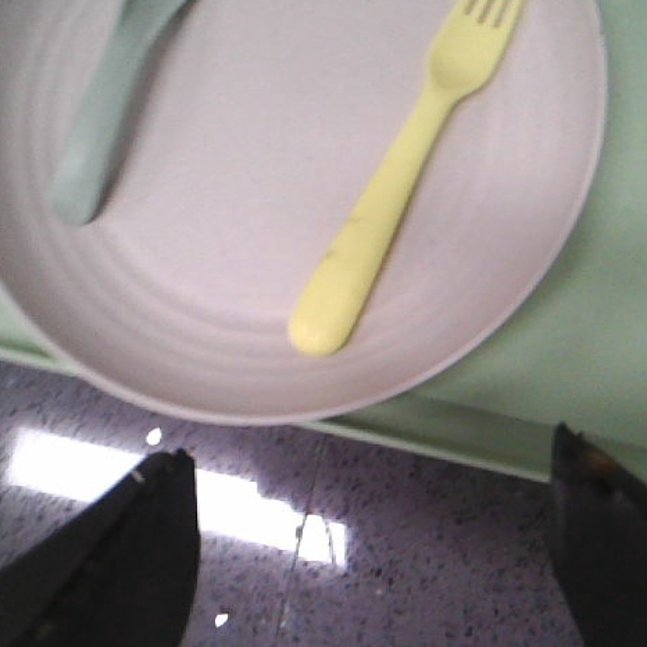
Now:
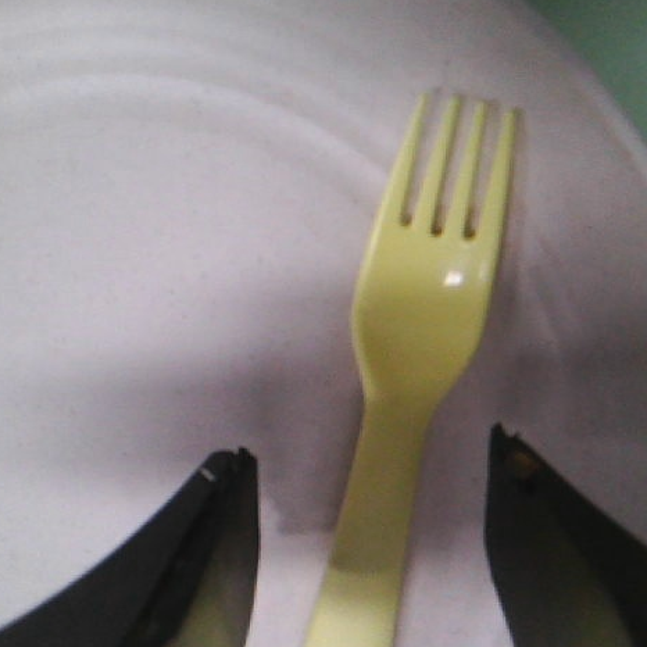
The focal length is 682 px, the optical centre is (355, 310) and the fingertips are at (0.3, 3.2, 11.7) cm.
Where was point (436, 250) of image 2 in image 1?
[480, 26]
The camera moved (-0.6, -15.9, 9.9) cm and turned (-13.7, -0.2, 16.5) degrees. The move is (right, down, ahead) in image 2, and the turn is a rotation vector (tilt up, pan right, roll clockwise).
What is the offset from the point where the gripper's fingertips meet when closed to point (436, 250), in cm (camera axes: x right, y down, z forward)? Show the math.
Match in image 1: (480, 26)
Lens distortion: small
Corrected for the turn = (480, 26) rotated by (13.7, 0.2, -16.5) degrees = (377, -219)
Parallax in y = -219 − 250 = -469 px
Pixels from centre = -219 − 310 = -529 px
Depth = (focal length × move down − pixels from centre × move ahead) / parallax = (682 × (-15.9) − (-529) × 9.9) / (-469) = (-10843.8 − (-5237.1)) / (-469) = -5606.7 / (-469) = 12.0 cm
Right of the camera = (x − centre x) × depth / focal length = (436 − 355) × 12.0 / 682 = 1.4 cm
Down from the camera = (y − centre y) × depth / focal length = (250 − 310) × 12.0 / 682 = -1.1 cm
Offset = (right, down, depth) − fingertips = (1.4, -1.1, 12.0) − (0.3, 3.2, 11.7) = (1.1, -4.3, 0.3) cm
Between the fingers? no
